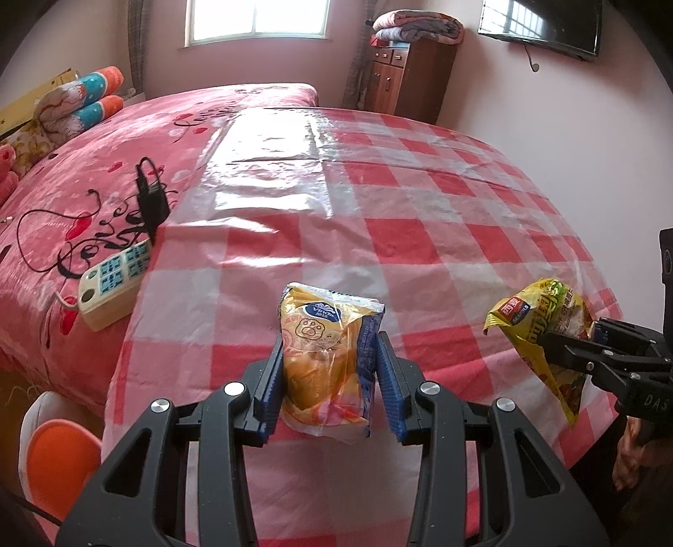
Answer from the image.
Question: please estimate depth for the white power strip @ (x=114, y=282)
Answer: approximately 21.0 centimeters

Question: Which is at less depth: the red-checked plastic sheet @ (x=379, y=202) or the orange-yellow snack wrapper @ (x=324, y=362)?
Answer: the orange-yellow snack wrapper

Question: Where along the depth axis is the black charger @ (x=152, y=198), counting from the camera?
Answer: approximately 23.3 centimeters

Question: how far away is the wooden cabinet @ (x=408, y=80) from the camera in this shot
Answer: approximately 118.6 centimeters

Question: How far into the scene is pixel (x=476, y=391), counting from the camera?
Answer: approximately 13.1 centimeters

Question: Let me know the depth of pixel (x=496, y=297).
Answer: approximately 18.2 centimeters

Question: what depth is pixel (x=147, y=365) at
Answer: approximately 11.6 centimeters

Question: depth from camera for pixel (x=168, y=170)
Answer: approximately 44.1 centimeters

